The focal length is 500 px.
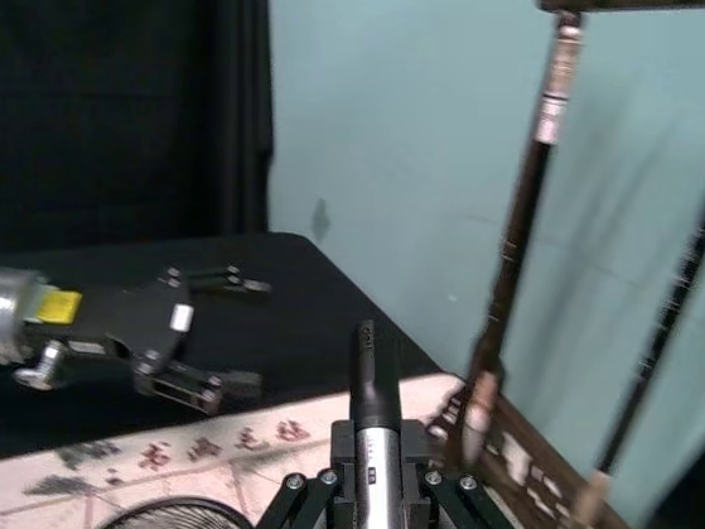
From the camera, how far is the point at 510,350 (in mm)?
450

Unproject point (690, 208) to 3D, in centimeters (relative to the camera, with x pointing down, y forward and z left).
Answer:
(-3.5, 30.5, -21.1)

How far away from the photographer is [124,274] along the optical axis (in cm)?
60.9

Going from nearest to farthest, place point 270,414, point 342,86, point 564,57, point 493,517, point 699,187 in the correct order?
point 493,517, point 564,57, point 699,187, point 270,414, point 342,86

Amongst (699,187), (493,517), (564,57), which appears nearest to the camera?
(493,517)

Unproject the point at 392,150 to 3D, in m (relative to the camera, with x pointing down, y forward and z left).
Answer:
(-0.131, 0.575, -0.047)

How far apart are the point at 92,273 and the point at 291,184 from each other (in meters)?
0.360

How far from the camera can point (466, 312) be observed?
1.621 ft

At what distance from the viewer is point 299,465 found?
0.383 m

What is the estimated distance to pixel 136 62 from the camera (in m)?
0.850

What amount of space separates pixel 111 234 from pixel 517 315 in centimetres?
79.6

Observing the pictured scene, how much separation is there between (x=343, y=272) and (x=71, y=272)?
34.7cm

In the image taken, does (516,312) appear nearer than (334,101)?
Yes

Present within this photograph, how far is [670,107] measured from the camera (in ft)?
1.020

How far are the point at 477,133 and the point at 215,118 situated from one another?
638 mm

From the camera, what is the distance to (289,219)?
88.9cm

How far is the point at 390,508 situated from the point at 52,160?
2.966 ft

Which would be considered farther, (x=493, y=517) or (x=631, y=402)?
(x=631, y=402)

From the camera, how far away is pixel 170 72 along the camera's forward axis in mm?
886

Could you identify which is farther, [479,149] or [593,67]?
[479,149]

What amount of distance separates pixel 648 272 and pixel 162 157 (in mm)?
851

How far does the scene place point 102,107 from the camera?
2.785 feet

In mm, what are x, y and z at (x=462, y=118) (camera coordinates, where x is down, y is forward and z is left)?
(-136, 462, -102)
